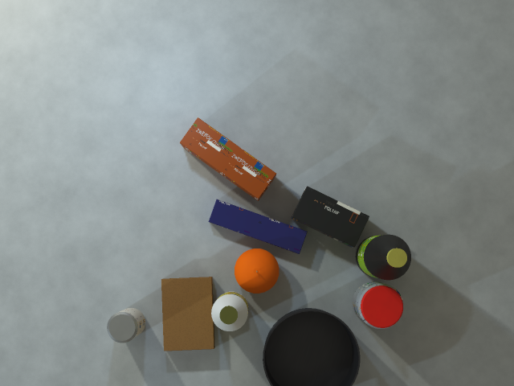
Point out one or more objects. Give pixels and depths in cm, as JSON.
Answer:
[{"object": "box", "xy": [188, 314], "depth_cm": 193.1}]

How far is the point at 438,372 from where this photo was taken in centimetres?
196.2

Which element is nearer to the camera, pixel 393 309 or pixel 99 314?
pixel 393 309

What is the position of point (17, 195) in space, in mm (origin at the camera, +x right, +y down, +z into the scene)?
(-442, 4, 1979)

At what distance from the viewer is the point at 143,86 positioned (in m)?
1.989

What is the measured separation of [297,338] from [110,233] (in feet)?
1.290

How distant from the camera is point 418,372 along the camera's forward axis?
6.436 ft

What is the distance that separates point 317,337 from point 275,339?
3.07 inches

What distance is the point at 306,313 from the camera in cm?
196.3

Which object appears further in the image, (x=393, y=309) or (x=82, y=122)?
(x=82, y=122)

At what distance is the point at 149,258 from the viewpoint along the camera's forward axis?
1.973 meters

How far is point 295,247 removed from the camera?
6.356 feet

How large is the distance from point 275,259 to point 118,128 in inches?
14.96

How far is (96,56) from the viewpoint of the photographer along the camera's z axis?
1.992 metres

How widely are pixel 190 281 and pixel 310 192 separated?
270 millimetres

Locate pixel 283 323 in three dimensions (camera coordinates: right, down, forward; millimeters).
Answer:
(49, 239, 1962)

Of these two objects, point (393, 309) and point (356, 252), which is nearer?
point (393, 309)

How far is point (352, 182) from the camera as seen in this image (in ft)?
6.495
